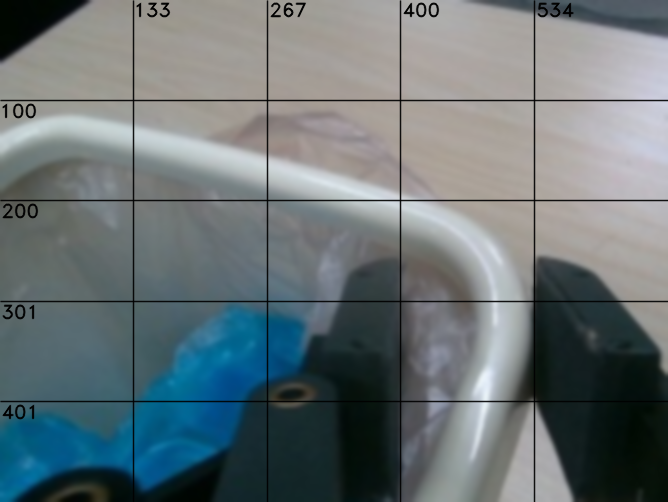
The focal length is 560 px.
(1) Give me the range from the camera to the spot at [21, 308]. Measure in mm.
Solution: 183 mm
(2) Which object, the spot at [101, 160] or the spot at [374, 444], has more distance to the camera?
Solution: the spot at [101, 160]
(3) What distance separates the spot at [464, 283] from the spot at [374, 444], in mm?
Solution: 34 mm
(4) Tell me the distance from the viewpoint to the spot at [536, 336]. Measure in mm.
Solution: 90 mm
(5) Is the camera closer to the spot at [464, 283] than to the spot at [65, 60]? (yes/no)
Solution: yes
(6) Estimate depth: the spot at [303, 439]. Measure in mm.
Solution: 62 mm
